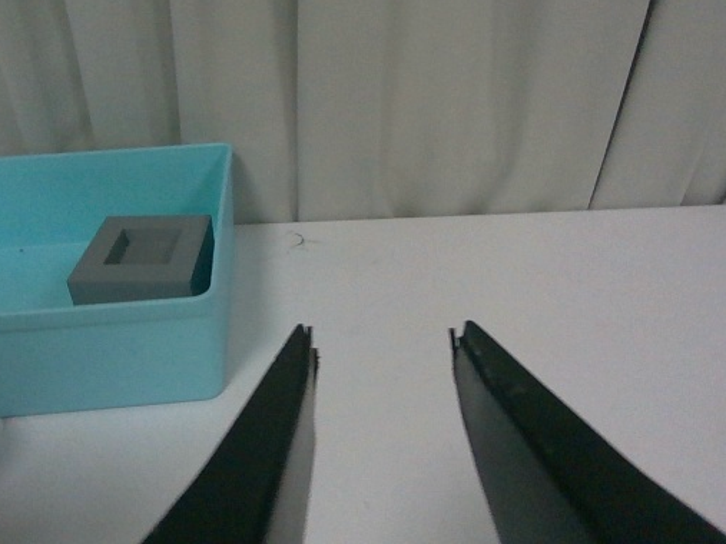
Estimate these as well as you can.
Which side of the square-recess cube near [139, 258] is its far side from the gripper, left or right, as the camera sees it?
Left.
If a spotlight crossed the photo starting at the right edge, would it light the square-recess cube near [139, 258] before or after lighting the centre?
After.
